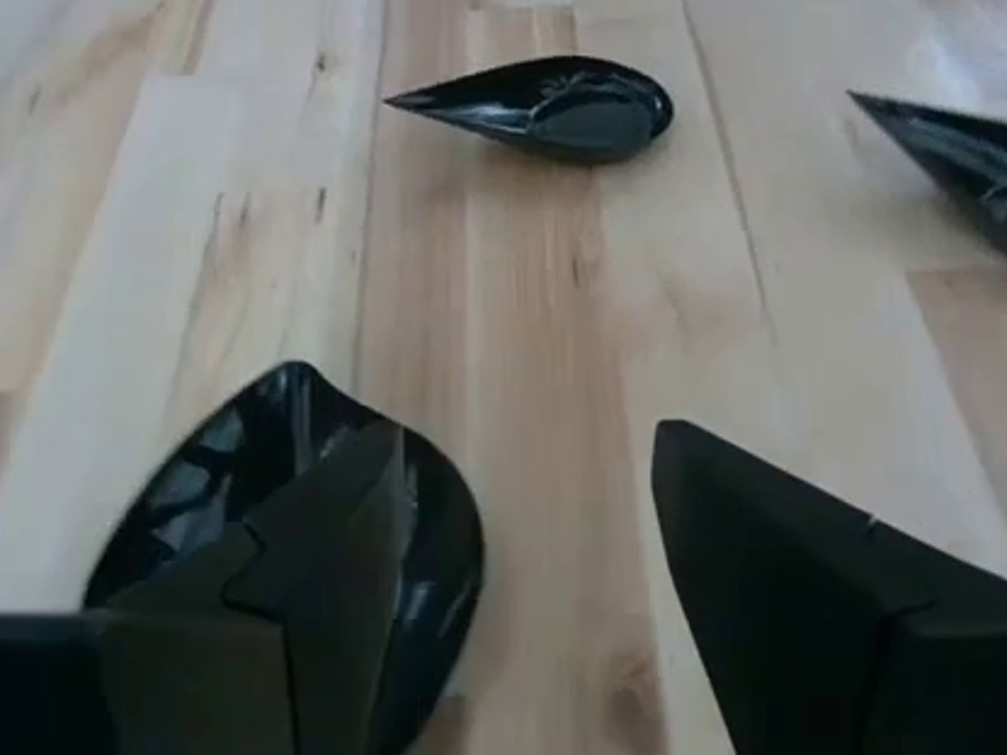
What's the overall length of the tiny black teardrop dishes (cm)? A rough figure will do. Say it as you would aloud.
eight centimetres

Checking: how far is the tiny black teardrop dishes from my camera right now (cm)? A rough figure will do. Say it as you would aloud.
twenty-seven centimetres

